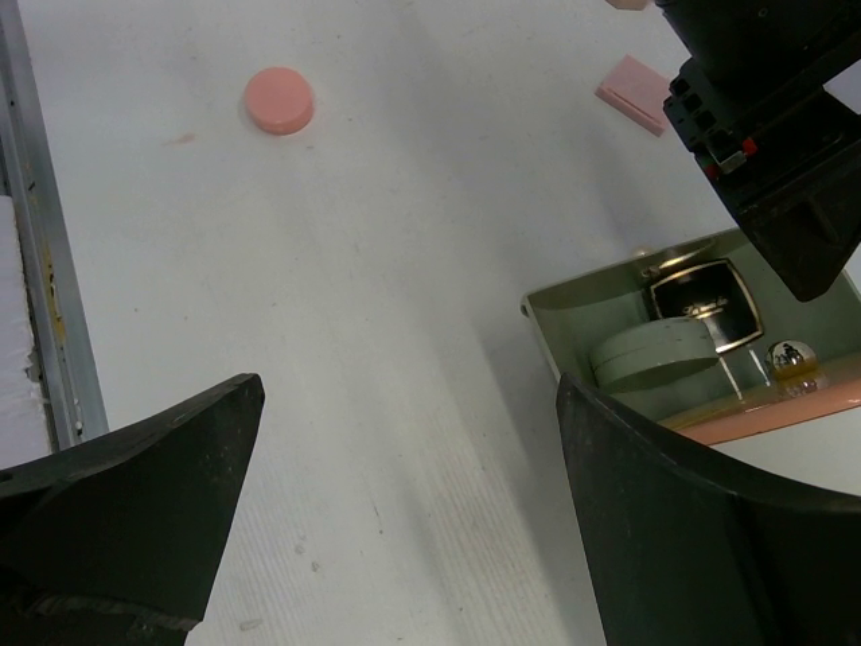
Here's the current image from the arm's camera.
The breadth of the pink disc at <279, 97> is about 0.06 meters.
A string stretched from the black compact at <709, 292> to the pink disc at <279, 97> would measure 0.37 meters.
